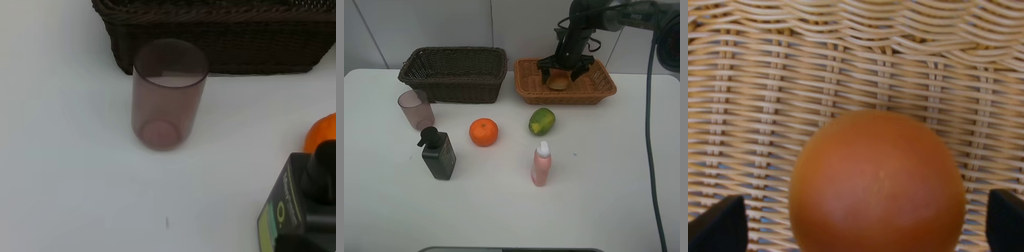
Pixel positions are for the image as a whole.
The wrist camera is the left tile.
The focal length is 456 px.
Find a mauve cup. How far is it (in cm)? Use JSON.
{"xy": [167, 95], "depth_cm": 39.9}
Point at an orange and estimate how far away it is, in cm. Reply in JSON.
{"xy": [330, 133], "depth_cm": 43.0}
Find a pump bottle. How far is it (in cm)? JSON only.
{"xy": [305, 211], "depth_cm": 30.5}
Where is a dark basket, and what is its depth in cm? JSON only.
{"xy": [219, 9], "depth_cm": 46.0}
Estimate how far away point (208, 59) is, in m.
0.519
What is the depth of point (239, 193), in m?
0.440
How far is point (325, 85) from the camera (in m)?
0.541
